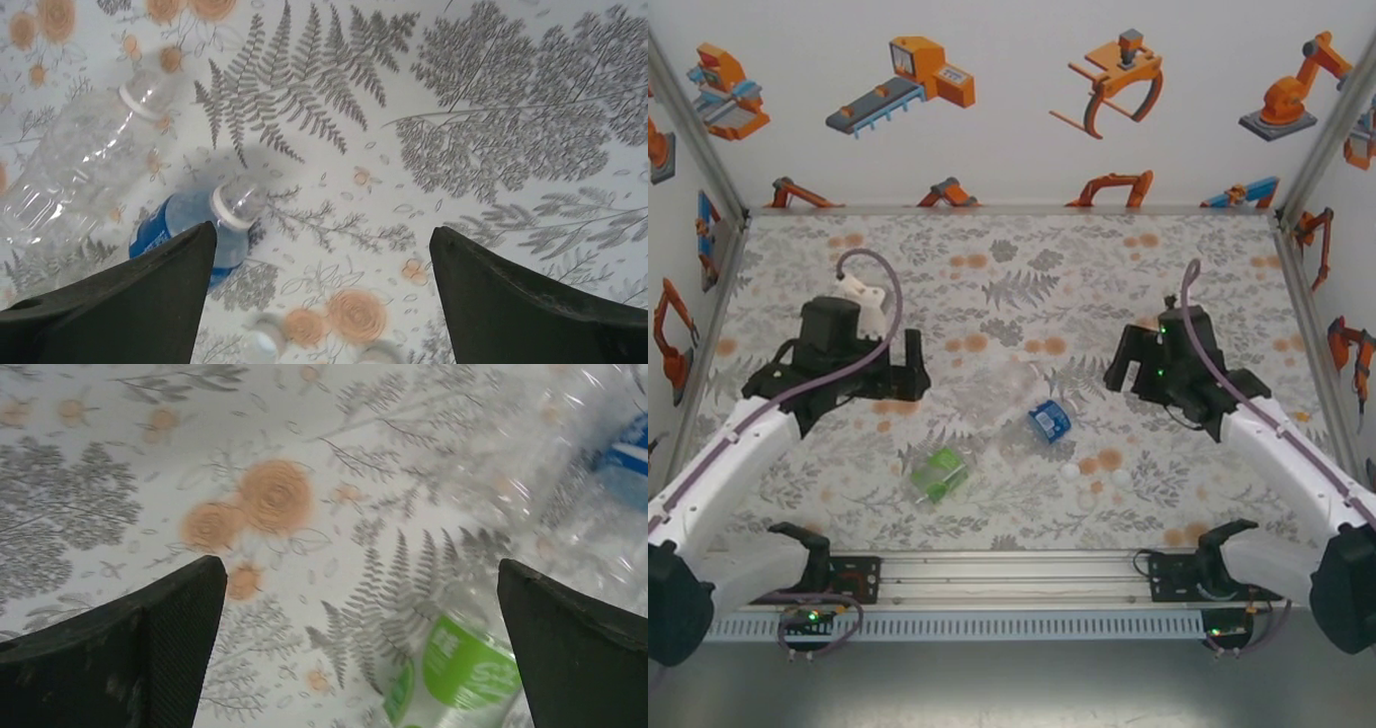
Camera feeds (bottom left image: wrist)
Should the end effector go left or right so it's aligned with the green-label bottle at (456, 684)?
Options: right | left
right
